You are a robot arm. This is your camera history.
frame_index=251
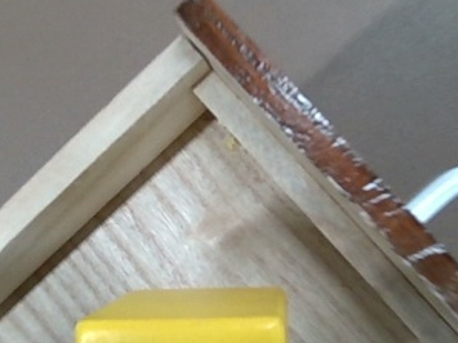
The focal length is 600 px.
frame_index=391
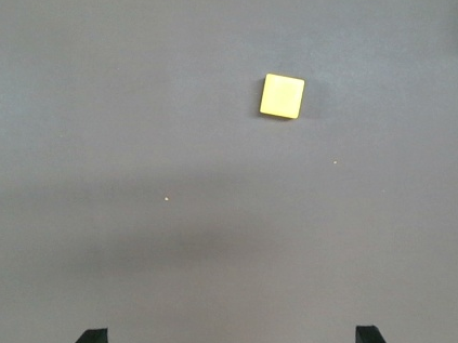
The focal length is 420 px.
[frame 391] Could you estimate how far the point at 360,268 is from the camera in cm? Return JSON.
{"estimate_cm": 60.2}

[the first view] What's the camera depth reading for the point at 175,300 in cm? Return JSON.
{"estimate_cm": 17.0}

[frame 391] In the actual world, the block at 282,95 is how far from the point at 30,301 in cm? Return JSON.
{"estimate_cm": 48.3}

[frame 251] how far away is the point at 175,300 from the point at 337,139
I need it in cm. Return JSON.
{"estimate_cm": 6.7}

